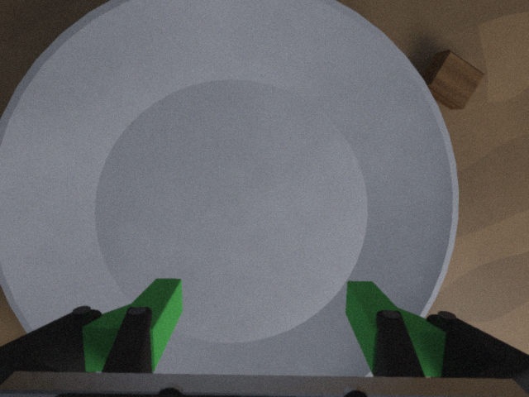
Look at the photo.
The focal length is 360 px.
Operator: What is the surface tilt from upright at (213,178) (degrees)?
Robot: around 90 degrees
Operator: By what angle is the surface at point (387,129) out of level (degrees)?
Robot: around 25 degrees
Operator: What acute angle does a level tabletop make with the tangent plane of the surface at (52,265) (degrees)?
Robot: around 26 degrees
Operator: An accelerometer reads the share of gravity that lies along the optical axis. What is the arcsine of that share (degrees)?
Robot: around 77 degrees
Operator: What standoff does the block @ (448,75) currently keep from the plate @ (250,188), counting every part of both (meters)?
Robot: around 0.013 metres
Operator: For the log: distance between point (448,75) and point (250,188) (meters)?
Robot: around 0.140 metres
